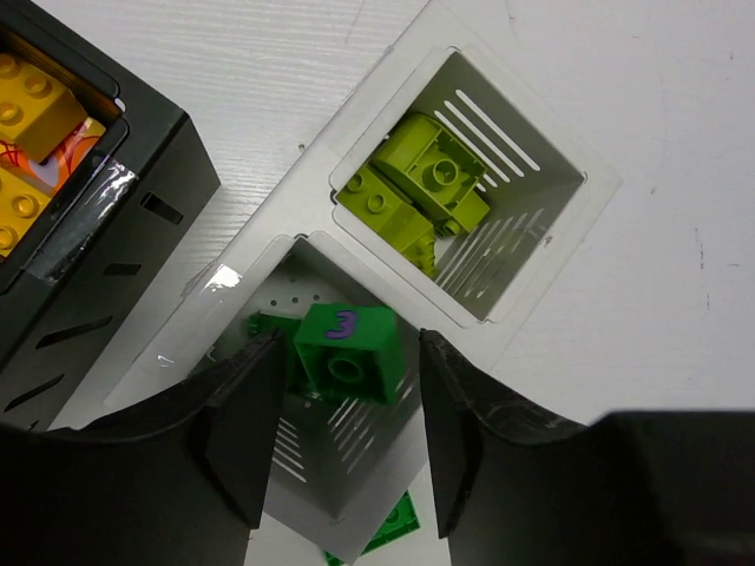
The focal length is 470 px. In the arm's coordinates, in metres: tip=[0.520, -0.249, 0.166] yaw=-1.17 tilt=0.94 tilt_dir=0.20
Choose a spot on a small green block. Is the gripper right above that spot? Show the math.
Small green block: at (347, 344)
Spot straight below the gripper: (351, 339)
Gap right in the image ≈ -0.001 m
Gap up in the image ≈ -0.002 m
Image right, in the arm's axes = (cos(yaw), sin(yaw)) = (cos(-1.17), sin(-1.17)) = (0.390, -0.921)
Image up, in the arm's axes = (-sin(yaw), cos(yaw)) = (0.921, 0.390)
Move = gap right * image right + gap up * image up = -0.001 * (0.390, -0.921) + (-0.002) * (0.921, 0.390) = (-0.002, 0.000) m
Goal = tip + move = (0.520, -0.249) + (-0.002, 0.000) = (0.518, -0.249) m
Distance to move = sqrt((-0.002)^2 + 0.000^2) = 0.002 m
Lined up (within 0.02 m)? 0.002 < 0.02, so yes
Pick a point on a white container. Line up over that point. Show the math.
White container: at (347, 460)
Spot straight below the gripper: (351, 339)
Gap right in the image ≈ 0.008 m
Gap up in the image ≈ -0.053 m
Image right, in the arm's axes = (cos(yaw), sin(yaw)) = (cos(-1.17), sin(-1.17)) = (0.390, -0.921)
Image up, in the arm's axes = (-sin(yaw), cos(yaw)) = (0.921, 0.390)
Move = gap right * image right + gap up * image up = 0.008 * (0.390, -0.921) + (-0.053) * (0.921, 0.390) = (-0.046, -0.028) m
Goal = tip + move = (0.520, -0.249) + (-0.046, -0.028) = (0.474, -0.277) m
Distance to move = sqrt((-0.046)^2 + (-0.028)^2) = 0.054 m
Lined up already (within 0.02 m)? 0.054 >= 0.02, so no
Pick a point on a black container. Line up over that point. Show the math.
Black container: at (79, 270)
Spot straight below the gripper: (351, 339)
Gap right in the image ≈ -0.086 m
Gap up in the image ≈ 0.021 m
Image right, in the arm's axes = (cos(yaw), sin(yaw)) = (cos(-1.17), sin(-1.17)) = (0.390, -0.921)
Image up, in the arm's axes = (-sin(yaw), cos(yaw)) = (0.921, 0.390)
Move = gap right * image right + gap up * image up = -0.086 * (0.390, -0.921) + 0.021 * (0.921, 0.390) = (-0.014, 0.087) m
Goal = tip + move = (0.520, -0.249) + (-0.014, 0.087) = (0.506, -0.162) m
Distance to move = sqrt((-0.014)^2 + 0.087^2) = 0.088 m
Lined up already (within 0.02 m)? 0.088 >= 0.02, so no
